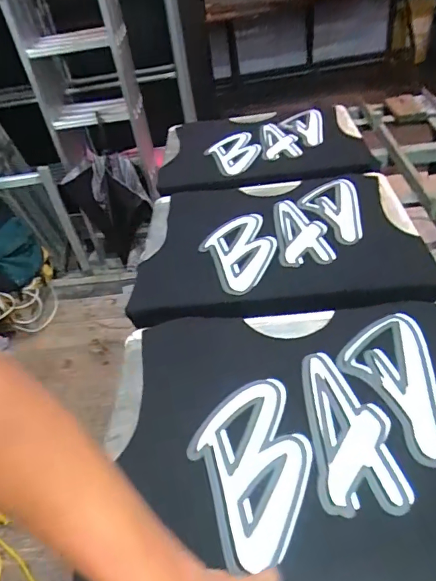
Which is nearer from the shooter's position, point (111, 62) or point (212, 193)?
point (212, 193)

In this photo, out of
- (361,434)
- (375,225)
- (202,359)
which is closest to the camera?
(361,434)

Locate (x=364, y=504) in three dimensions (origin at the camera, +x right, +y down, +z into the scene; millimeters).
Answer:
(170, 248, 514)

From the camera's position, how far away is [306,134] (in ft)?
4.355

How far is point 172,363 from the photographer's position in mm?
726

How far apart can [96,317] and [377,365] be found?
5.295 ft

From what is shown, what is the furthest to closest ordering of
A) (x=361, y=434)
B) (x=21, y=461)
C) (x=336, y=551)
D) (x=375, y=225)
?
(x=375, y=225) > (x=361, y=434) > (x=336, y=551) > (x=21, y=461)

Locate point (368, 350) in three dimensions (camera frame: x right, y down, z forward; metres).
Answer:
(0.232, 0.093, 0.683)

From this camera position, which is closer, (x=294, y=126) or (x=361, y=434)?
(x=361, y=434)

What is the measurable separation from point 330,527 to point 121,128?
1.820 metres

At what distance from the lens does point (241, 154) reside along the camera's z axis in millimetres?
1269

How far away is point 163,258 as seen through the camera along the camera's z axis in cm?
94.0

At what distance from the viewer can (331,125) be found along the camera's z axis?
1.298m

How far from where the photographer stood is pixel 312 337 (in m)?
0.715

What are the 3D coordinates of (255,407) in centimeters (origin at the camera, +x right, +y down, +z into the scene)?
(5.3, 16.7, 63.1)

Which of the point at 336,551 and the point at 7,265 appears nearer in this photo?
the point at 336,551

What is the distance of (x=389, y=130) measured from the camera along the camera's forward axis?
4.314 ft

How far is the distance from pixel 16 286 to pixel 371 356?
1.578m

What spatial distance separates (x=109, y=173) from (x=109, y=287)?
1.914 feet

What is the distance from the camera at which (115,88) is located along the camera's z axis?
2121 millimetres

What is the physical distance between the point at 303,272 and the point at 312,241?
0.335ft

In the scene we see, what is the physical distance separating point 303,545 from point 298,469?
85 millimetres

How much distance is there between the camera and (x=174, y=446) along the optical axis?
599 mm
